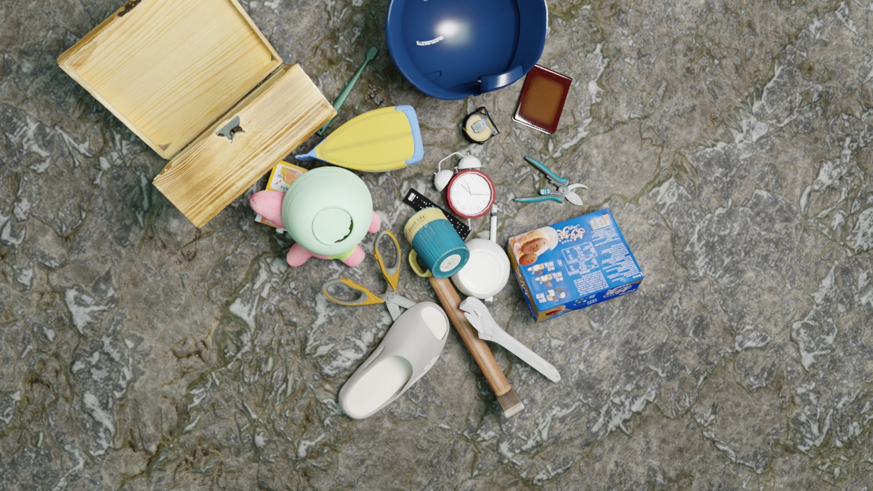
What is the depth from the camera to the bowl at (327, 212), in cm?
101.2
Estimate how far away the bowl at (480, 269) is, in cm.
116.4
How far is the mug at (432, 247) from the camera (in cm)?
113.0
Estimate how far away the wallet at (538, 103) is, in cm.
119.1
